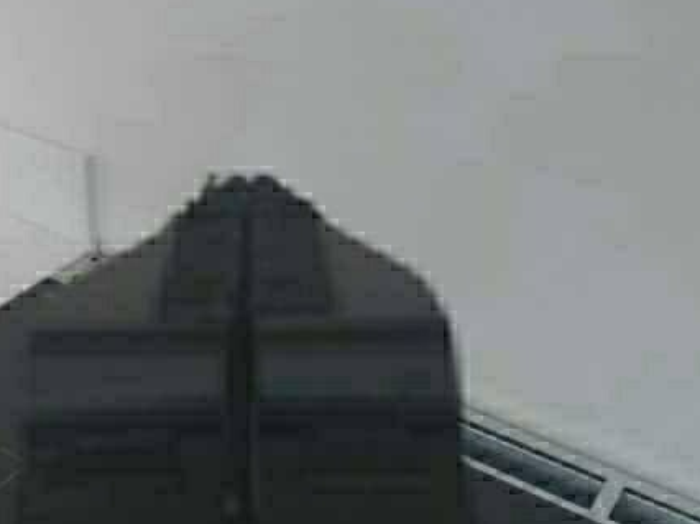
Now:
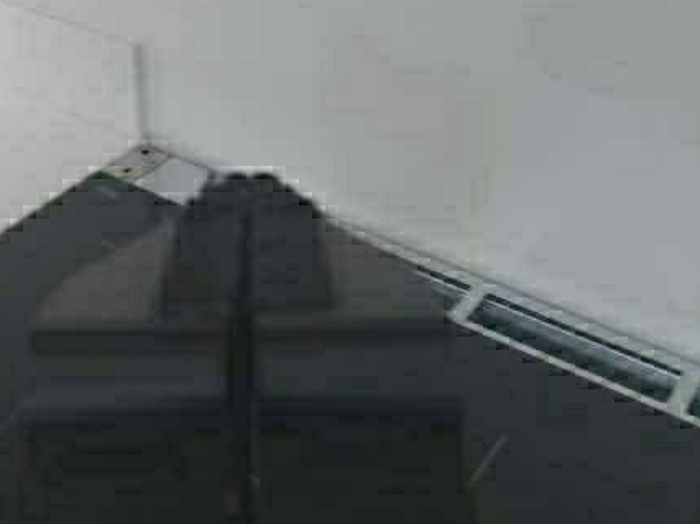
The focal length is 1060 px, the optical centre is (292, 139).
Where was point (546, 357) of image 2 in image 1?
[475, 463]
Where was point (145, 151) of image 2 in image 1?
[94, 258]
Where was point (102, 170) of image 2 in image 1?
[51, 275]
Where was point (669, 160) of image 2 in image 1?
[587, 273]
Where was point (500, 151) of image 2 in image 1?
[431, 263]
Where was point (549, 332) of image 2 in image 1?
[479, 438]
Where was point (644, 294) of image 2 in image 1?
[568, 401]
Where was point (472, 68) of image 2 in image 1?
[404, 183]
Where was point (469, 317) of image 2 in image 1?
hidden
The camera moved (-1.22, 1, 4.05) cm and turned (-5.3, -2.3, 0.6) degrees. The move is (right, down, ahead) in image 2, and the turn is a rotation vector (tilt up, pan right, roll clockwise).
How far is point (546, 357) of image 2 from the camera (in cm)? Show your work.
Same point in image 1: (475, 463)
Lens distortion: small
Corrected for the turn = (475, 463) rotated by (5.3, 2.3, -0.6) degrees = (517, 358)
Parallax in x = 517 − 546 = -29 px
Pixels from centre = 517 − 292 = 225 px
Depth = (focal length × move right − pixels from centre × move ahead) / parallax = (1060 × (-1.22) − 225 × 4.05) / (-29) = (-1293.2 − 911.25) / (-29) = -2204.45 / (-29) = 76.0 cm
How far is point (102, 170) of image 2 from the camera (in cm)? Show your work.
Same point in image 1: (51, 275)
Lens distortion: small
Corrected for the turn = (51, 275) rotated by (5.3, 2.3, -0.6) degrees = (98, 178)
Parallax in y = 178 − 170 = 8 px, too small to triangulate
Estimated depth ≈ 98.6 cm
